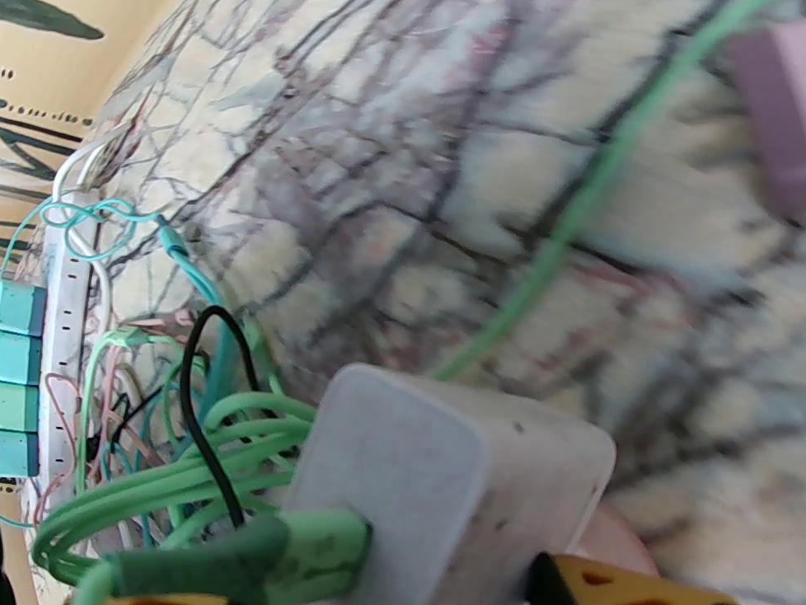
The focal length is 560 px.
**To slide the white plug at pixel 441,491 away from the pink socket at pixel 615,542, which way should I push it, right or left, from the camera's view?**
Left

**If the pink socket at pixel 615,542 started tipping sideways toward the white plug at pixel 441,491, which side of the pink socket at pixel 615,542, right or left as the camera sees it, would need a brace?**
Left

